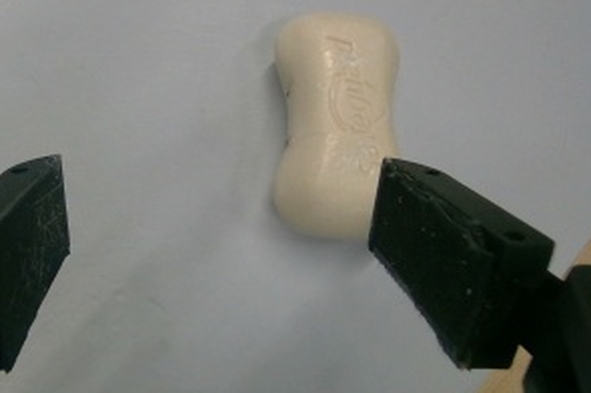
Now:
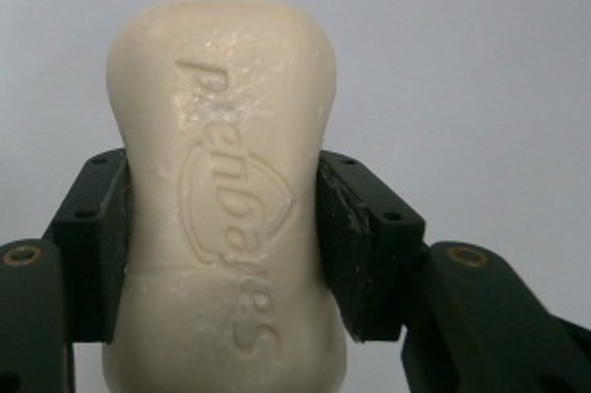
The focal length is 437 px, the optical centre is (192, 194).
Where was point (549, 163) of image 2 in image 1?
[420, 25]
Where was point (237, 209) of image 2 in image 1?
moved
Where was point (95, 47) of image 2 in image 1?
out of view
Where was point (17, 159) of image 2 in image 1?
out of view
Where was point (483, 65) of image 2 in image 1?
out of view
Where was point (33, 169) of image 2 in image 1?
out of view
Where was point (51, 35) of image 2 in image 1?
out of view
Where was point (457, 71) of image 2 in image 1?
out of view
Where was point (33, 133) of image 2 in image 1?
out of view
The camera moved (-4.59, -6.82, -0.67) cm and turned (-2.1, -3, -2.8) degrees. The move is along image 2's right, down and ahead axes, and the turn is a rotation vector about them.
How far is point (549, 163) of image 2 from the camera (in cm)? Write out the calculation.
In image 1: (420, 25)
Lens distortion: small
With the camera's turn undone = (420, 25) rotated by (2.1, 3, 2.8) degrees = (463, 13)
Shift in y = 13 − 163 = -150 px
Pixels from centre = 13 − 194 = -181 px
Depth = (focal length × move down − pixels from centre × move ahead) ÷ shift = (437 × (-6.82) − (-181) × (-0.67)) ÷ (-150) = (-2980.34 − 121.27) ÷ (-150) = -3101.61 ÷ (-150) = 20.7 cm
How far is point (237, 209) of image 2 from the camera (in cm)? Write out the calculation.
In image 1: it moved, so can't triangulate
Estimated depth ≈ 7.9 cm
